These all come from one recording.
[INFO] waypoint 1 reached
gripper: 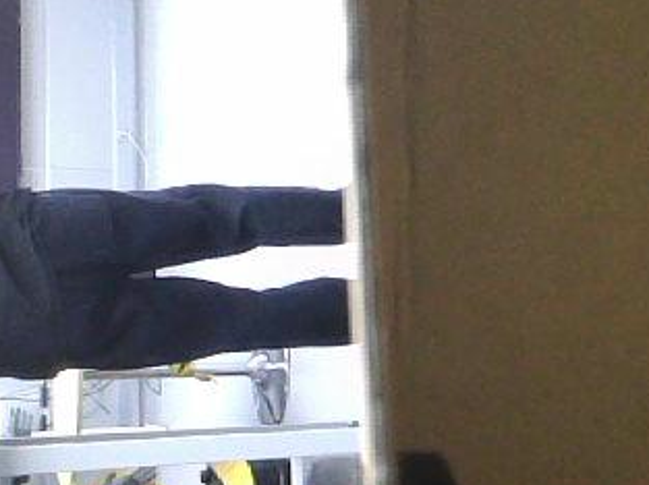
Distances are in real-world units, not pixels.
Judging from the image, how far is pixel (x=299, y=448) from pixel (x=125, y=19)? 4.82 m.
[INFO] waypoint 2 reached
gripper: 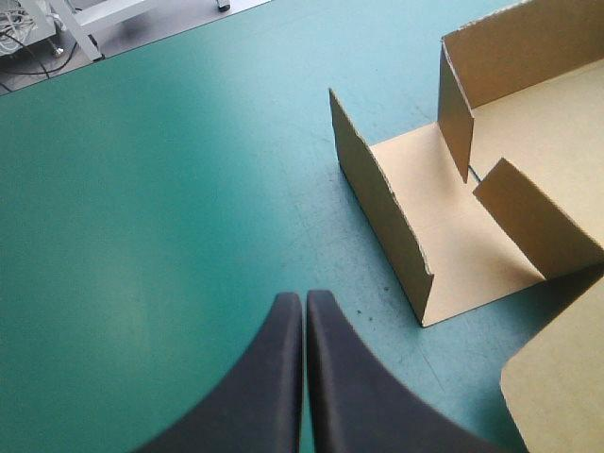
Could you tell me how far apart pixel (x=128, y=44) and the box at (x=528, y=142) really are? 1.40 m.
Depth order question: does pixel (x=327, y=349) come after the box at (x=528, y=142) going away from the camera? Nope.
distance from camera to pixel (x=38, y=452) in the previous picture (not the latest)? 1.83 m.
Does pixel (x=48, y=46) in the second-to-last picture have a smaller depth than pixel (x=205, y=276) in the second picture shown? Nope.
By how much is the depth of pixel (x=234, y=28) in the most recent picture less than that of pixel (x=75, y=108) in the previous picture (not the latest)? 5.72 m.
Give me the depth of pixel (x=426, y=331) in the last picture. 0.36 m.
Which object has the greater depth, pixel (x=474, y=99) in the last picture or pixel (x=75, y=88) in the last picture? Pixel (x=75, y=88) in the last picture.
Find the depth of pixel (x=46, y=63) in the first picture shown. 6.31 m.
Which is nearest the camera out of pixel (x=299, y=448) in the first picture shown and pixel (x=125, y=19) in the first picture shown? Pixel (x=299, y=448) in the first picture shown.
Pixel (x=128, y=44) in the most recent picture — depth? 1.51 m.
